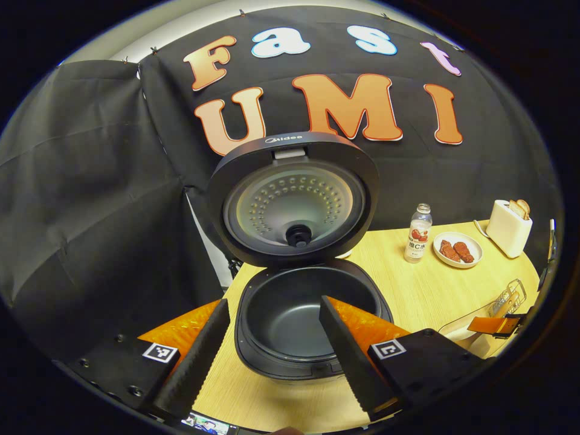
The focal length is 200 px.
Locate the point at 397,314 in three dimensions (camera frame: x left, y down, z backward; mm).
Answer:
(-255, 246, -342)

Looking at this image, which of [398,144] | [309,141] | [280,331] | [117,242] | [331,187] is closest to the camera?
[309,141]

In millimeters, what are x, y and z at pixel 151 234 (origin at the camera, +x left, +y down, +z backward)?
(568, 79, -647)

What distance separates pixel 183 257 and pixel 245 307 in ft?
2.58

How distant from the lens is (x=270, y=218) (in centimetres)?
28.9

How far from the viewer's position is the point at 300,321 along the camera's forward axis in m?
0.34

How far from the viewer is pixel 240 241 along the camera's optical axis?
1.003ft

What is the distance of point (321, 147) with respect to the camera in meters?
0.18

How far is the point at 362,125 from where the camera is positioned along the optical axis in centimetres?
55.9

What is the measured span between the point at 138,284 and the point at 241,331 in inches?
23.59

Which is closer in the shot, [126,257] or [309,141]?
[309,141]

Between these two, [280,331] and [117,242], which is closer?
[280,331]

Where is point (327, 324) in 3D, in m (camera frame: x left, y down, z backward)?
(-0.030, 0.086, -0.118)

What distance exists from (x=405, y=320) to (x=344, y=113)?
695 mm

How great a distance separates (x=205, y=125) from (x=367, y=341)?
2.897 feet

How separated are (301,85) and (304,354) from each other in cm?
83.9

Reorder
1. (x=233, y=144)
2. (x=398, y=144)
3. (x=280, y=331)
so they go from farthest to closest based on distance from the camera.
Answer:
(x=233, y=144) → (x=398, y=144) → (x=280, y=331)

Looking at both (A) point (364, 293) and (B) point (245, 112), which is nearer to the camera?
(A) point (364, 293)

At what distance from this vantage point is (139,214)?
1.929 ft

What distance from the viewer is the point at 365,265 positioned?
1.804 ft

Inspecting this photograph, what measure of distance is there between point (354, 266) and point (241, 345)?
0.836 feet

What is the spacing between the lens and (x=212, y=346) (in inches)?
3.37

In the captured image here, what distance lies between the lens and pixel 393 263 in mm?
529
